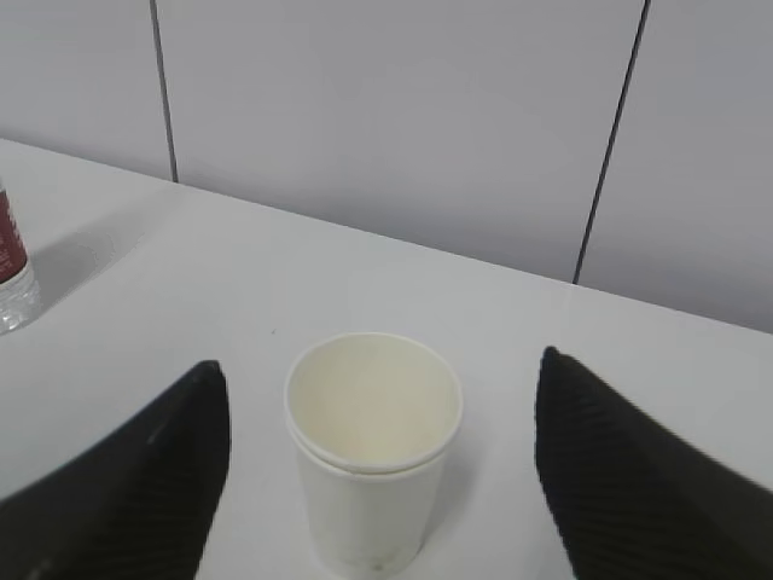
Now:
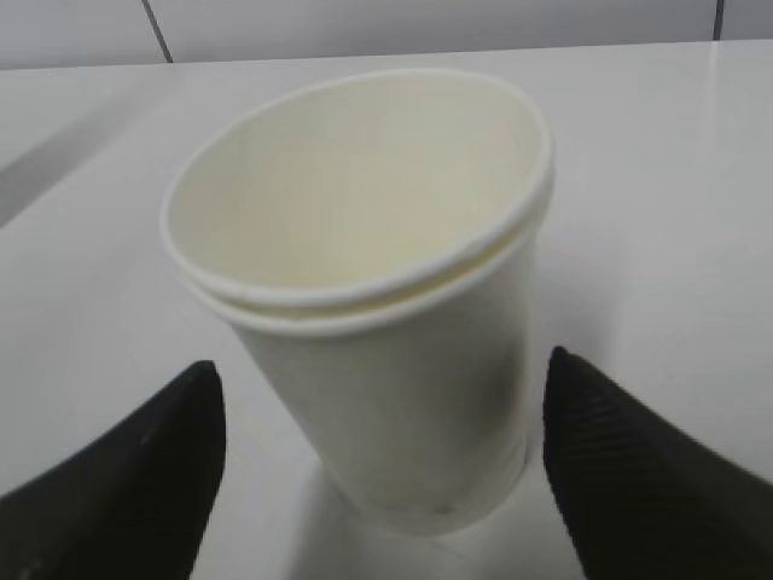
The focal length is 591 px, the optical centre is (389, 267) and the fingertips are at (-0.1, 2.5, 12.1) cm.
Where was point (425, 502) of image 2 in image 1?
[369, 562]
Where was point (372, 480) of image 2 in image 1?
[344, 547]
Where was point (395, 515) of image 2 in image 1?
[350, 565]
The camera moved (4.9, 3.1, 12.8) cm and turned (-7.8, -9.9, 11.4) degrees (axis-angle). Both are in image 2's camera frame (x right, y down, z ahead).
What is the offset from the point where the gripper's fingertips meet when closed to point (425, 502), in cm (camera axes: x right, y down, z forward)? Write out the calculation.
Match in image 1: (369, 562)
Lens distortion: small
Without the rotation = (369, 562) rotated by (7.8, 9.9, -11.4) degrees = (518, 460)
Shift in x = 518 - 425 = 93 px
Pixels from centre = 518 - 389 = 129 px
Depth = (focal length * move right - pixels from centre * move ahead) / shift = (591 * 4.9 - 129 * 12.8) / 93 = (2895.9 - 1651.2) / 93 = 1244.7 / 93 = 13.4 cm
Right of the camera = (x - centre x) * depth / focal length = (425 - 389) * 13.4 / 591 = 0.8 cm
Down from the camera = (y - centre y) * depth / focal length = (502 - 267) * 13.4 / 591 = 5.3 cm
Offset = (right, down, depth) - fingertips = (0.8, 5.3, 13.4) - (-0.1, 2.5, 12.1) = (0.9, 2.8, 1.3) cm
Between the fingers? no
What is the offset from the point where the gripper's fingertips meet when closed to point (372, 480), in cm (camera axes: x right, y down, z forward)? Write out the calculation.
Match in image 1: (344, 547)
Lens distortion: small
Without the rotation = (344, 547) rotated by (7.8, 9.9, -11.4) degrees = (492, 450)
Shift in x = 492 - 372 = 120 px
Pixels from centre = 492 - 389 = 103 px
Depth = (focal length * move right - pixels from centre * move ahead) / shift = (591 * 4.9 - 103 * 12.8) / 120 = (2895.9 - 1318.4) / 120 = 1577.5 / 120 = 13.1 cm
Right of the camera = (x - centre x) * depth / focal length = (372 - 389) * 13.1 / 591 = -0.4 cm
Down from the camera = (y - centre y) * depth / focal length = (480 - 267) * 13.1 / 591 = 4.7 cm
Offset = (right, down, depth) - fingertips = (-0.4, 4.7, 13.1) - (-0.1, 2.5, 12.1) = (-0.3, 2.2, 1.0) cm
Between the fingers? no
